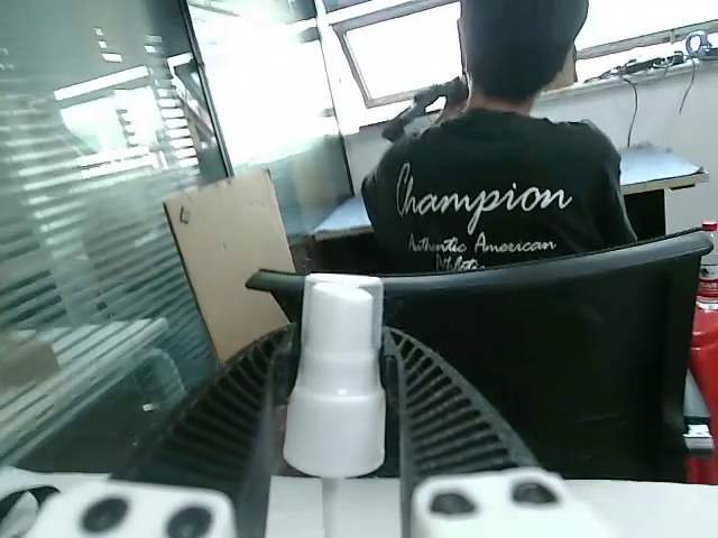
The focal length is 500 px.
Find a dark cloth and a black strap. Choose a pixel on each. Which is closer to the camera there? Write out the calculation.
Dark cloth: at (491, 187), depth ≈ 77.5 cm
Black strap: at (40, 492), depth ≈ 58.6 cm
Comparison: 58.6 < 77.5
Closer to the camera: black strap
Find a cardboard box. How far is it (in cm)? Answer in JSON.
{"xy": [228, 229], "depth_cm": 115.4}
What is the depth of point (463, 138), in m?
0.798
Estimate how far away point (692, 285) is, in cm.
45.6
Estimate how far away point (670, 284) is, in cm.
46.1
